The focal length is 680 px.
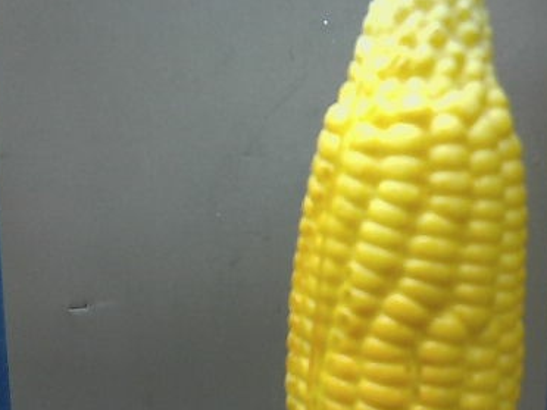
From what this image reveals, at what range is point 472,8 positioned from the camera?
0.368 feet

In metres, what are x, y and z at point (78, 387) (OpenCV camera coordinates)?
(-0.083, 0.078, 0.299)

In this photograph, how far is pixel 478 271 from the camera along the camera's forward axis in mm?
109

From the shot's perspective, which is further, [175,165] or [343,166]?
[175,165]

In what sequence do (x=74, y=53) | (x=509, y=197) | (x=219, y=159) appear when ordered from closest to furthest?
(x=509, y=197)
(x=219, y=159)
(x=74, y=53)

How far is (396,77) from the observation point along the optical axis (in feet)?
0.363

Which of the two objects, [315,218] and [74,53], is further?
[74,53]

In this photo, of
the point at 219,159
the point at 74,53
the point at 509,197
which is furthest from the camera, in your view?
the point at 74,53

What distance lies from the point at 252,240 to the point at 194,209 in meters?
0.026

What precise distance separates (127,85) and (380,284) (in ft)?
0.613

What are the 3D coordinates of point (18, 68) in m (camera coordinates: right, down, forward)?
(-0.104, -0.056, 0.292)

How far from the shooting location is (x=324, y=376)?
0.122 meters

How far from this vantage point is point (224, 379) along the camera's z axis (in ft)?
0.888

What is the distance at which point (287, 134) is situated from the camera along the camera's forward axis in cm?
24.9

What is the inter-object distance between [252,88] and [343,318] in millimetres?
150

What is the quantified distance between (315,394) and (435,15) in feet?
0.232

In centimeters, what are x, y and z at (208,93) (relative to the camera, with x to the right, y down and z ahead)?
(-2.4, -4.2, 25.9)

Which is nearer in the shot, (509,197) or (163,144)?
(509,197)

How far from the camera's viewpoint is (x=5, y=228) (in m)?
0.305

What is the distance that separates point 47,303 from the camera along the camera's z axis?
0.985 ft

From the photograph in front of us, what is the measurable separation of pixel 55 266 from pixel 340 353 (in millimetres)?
206

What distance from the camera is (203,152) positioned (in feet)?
0.862

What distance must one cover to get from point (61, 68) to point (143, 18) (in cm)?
4.3
